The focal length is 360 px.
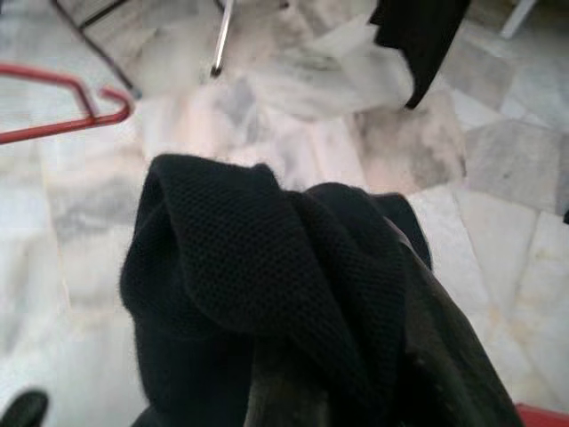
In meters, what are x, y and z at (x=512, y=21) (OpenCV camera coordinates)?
(0.794, -0.639, 1.234)

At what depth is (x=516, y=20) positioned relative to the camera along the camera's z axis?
1225mm

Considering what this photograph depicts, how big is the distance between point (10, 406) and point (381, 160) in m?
0.93

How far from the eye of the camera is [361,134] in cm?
101.0

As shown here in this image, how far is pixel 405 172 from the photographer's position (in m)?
0.96

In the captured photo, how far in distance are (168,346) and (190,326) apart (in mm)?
19

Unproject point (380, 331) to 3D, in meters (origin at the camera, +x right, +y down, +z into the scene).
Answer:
(0.015, 0.020, 0.056)

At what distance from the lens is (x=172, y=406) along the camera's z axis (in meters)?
0.09

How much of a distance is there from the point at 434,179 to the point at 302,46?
0.62 meters

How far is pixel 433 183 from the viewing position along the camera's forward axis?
3.090 feet

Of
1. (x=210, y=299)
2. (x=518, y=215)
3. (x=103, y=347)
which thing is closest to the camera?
(x=210, y=299)

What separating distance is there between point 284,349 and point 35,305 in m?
0.87

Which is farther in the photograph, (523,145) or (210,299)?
(523,145)

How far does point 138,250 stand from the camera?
7.0 centimetres

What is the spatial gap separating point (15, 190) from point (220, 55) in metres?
0.65

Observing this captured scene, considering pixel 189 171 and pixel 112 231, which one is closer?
pixel 189 171

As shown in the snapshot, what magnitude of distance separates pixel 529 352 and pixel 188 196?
955 millimetres

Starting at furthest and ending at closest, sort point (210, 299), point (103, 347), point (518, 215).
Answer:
1. point (518, 215)
2. point (103, 347)
3. point (210, 299)

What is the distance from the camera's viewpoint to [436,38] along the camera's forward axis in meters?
0.82

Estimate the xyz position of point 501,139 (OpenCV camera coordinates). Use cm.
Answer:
(63.5, -19.5, 103.2)

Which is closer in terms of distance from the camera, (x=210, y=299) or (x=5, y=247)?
(x=210, y=299)

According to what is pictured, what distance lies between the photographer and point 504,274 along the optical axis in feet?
2.75

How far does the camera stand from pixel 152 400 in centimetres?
9.4
